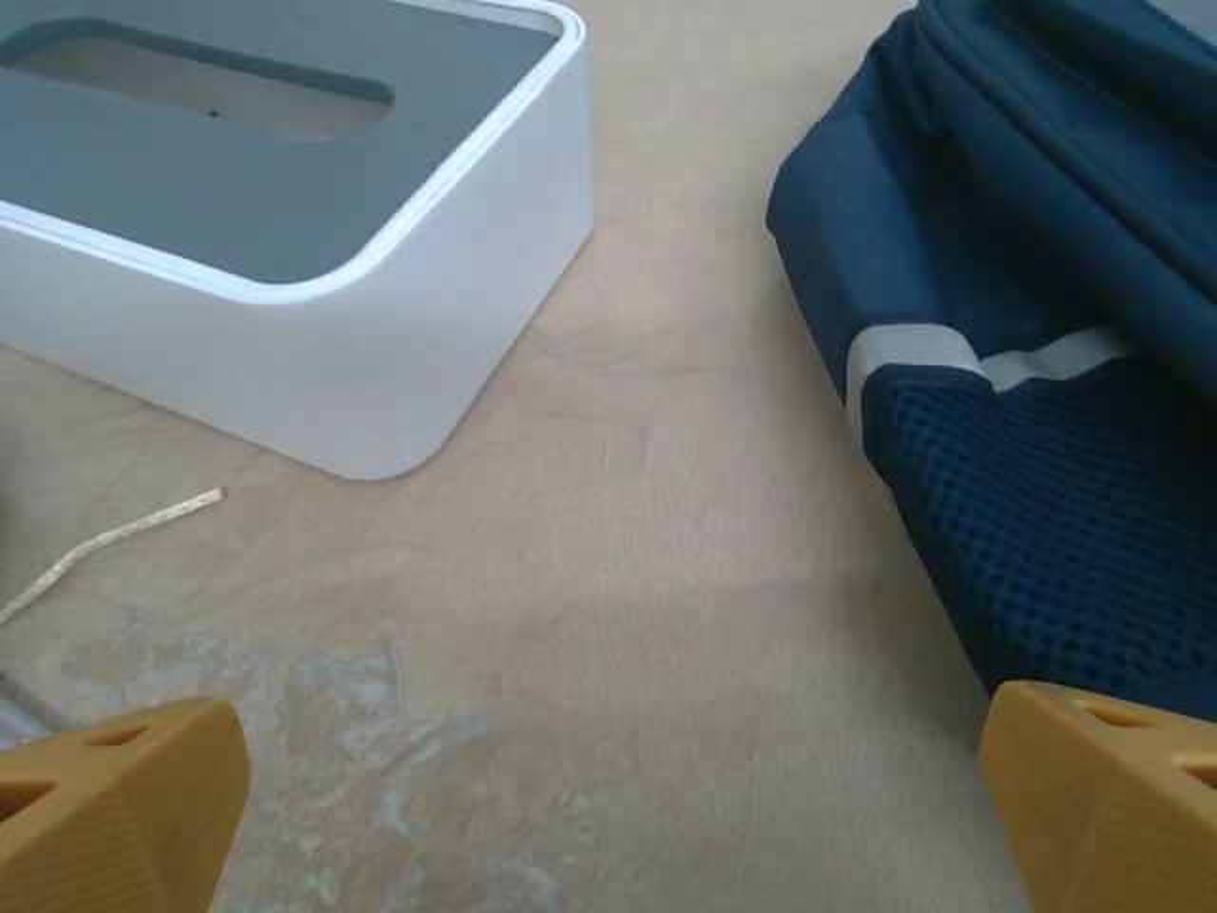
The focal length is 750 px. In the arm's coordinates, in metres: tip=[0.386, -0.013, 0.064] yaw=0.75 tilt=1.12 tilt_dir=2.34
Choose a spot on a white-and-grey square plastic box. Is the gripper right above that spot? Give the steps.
White-and-grey square plastic box: at (284, 208)
Spot straight below the gripper: (628, 828)
Error right in the image ≈ -0.072 m
Error up in the image ≈ 0.111 m
Image right, in the arm's axes = (cos(yaw), sin(yaw)) = (cos(0.75), sin(0.75)) = (0.732, 0.682)
Image up, in the arm's axes = (-sin(yaw), cos(yaw)) = (-0.682, 0.732)
Move = error right × image right + error up × image up = -0.072 × (0.732, 0.682) + 0.111 × (-0.682, 0.732) = (-0.128, 0.032) m
Goal = tip + move = (0.386, -0.013) + (-0.128, 0.032) = (0.258, 0.019) m
Length of the move = √((-0.128)² + 0.032²) = 0.132 m
Lined up (within 0.02 m)? 0.132 ≥ 0.02, so no
